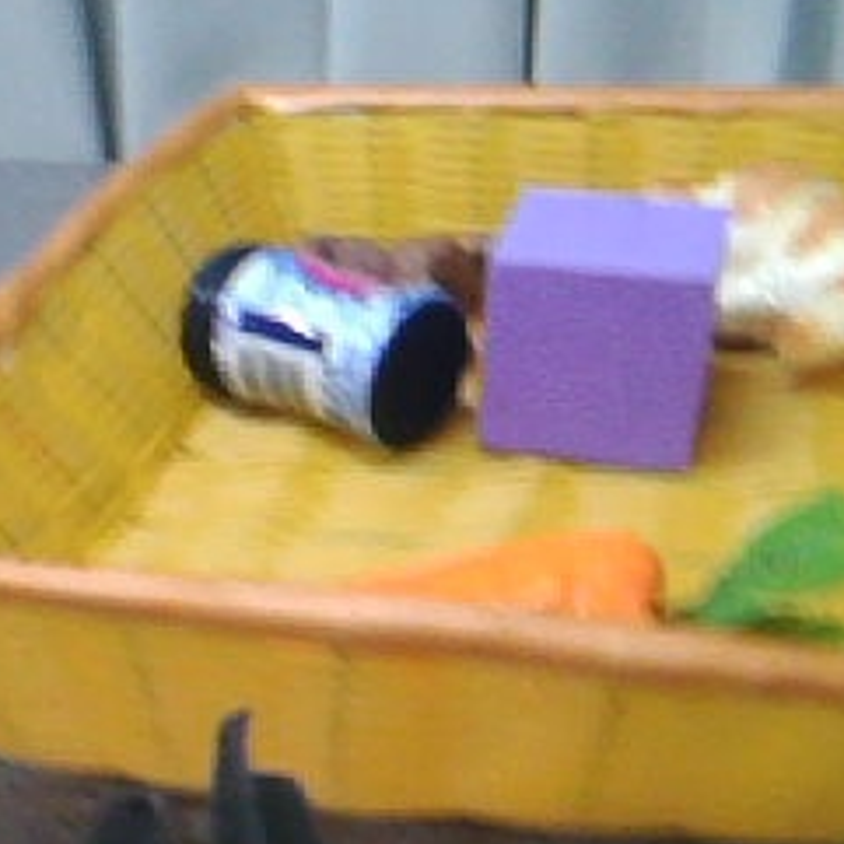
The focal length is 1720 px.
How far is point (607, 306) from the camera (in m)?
0.461
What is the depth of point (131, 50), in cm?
79.2
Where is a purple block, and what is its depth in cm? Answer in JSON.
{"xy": [597, 278], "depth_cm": 45.9}
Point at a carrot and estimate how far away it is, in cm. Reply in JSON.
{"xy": [583, 576], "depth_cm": 34.6}
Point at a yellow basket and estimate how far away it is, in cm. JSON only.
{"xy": [22, 457], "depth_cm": 44.8}
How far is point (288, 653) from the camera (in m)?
0.295
